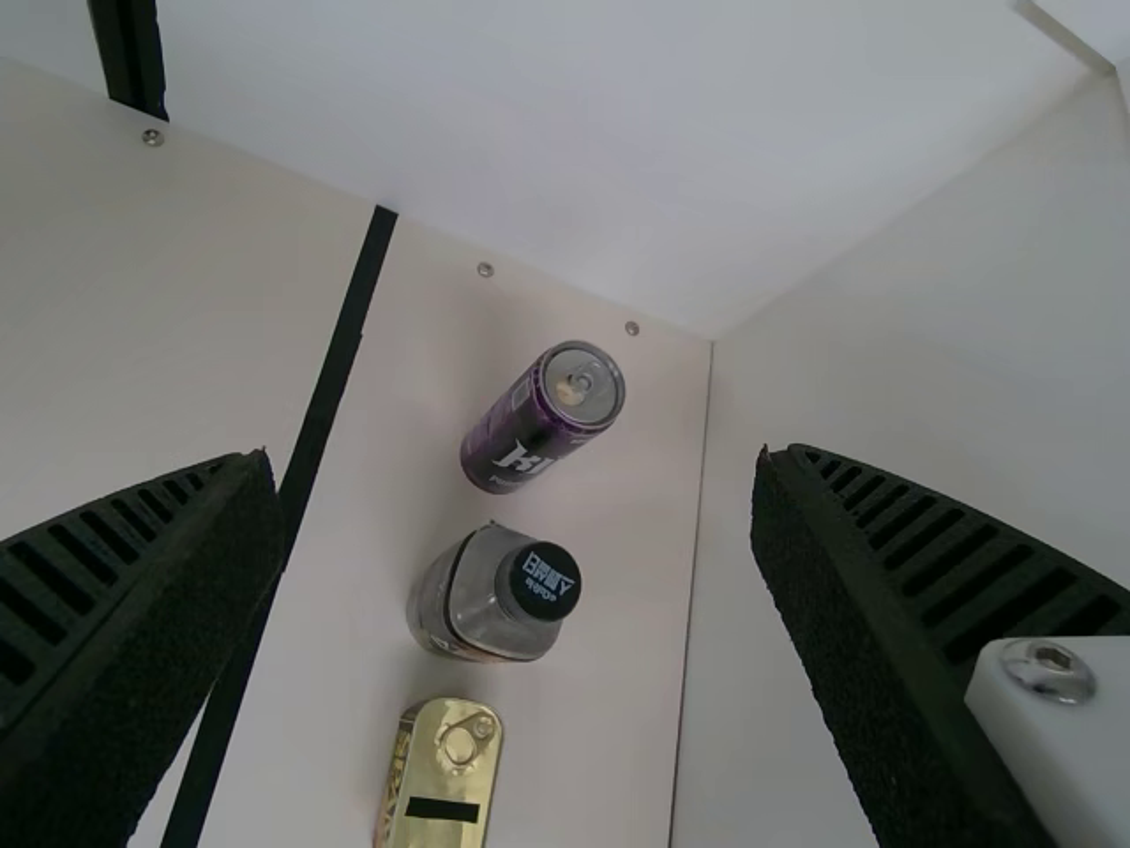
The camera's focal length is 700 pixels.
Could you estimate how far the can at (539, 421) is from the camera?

Roughly 395 mm.

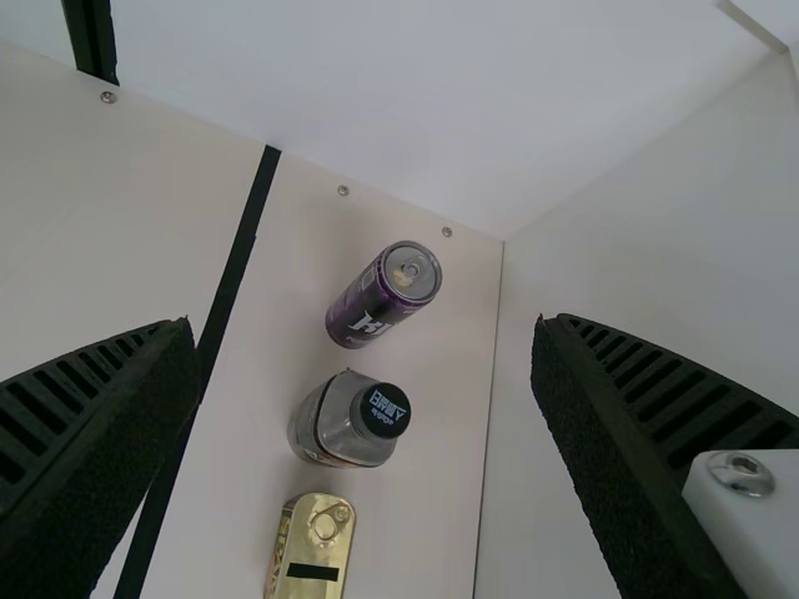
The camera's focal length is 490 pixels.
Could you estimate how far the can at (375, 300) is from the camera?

Roughly 402 mm.

